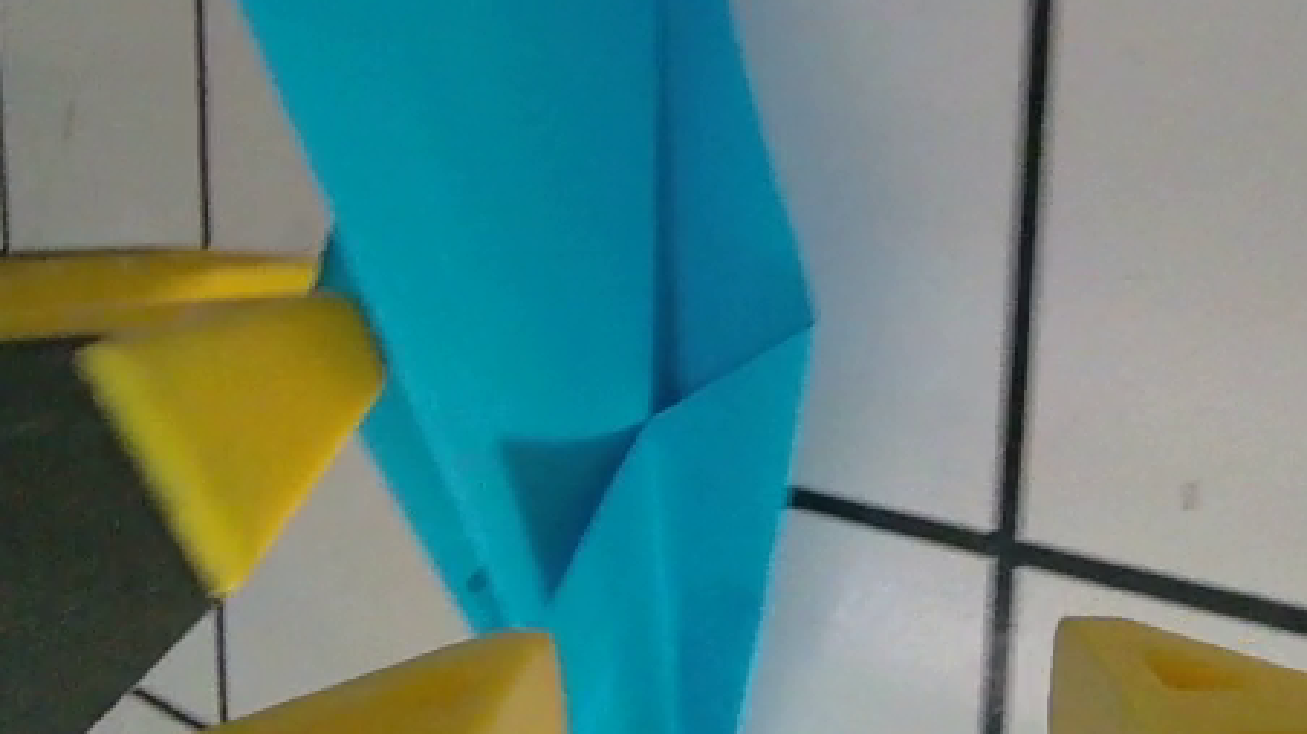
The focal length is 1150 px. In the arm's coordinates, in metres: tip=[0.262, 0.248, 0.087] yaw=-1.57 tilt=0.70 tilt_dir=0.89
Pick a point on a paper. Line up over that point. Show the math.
Paper: pixel (490, 13)
Going straight down, the gripper lands at: (1100, 487)
Offset right in the picture ≈ -0.071 m
Offset up in the picture ≈ 0.067 m
Picture right, in the arm's axes = (cos(yaw), sin(yaw)) = (cos(-1.57), sin(-1.57)) = (0.001, -1.000)
Picture up, in the arm's axes = (-sin(yaw), cos(yaw)) = (1.000, 0.001)
Move = offset right · picture right + offset up · picture up = -0.071 · (0.001, -1.000) + 0.067 · (1.000, 0.001) = (0.067, 0.071) m
Goal = tip + move = (0.262, 0.248) + (0.067, 0.071) = (0.329, 0.319) m
Distance to move = √(0.067² + 0.071²) = 0.098 m
Lined up to begin with (within 0.02 m)? 0.098 ≥ 0.02, so no
